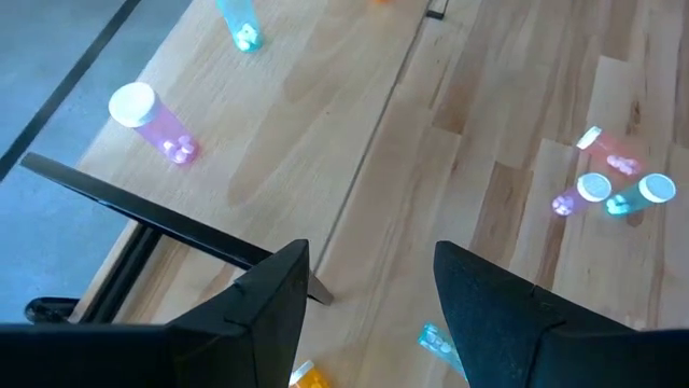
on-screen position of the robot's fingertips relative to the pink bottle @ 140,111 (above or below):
below
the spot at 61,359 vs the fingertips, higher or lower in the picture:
lower
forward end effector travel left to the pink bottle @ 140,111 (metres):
0.100
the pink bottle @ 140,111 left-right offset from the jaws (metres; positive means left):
0.125
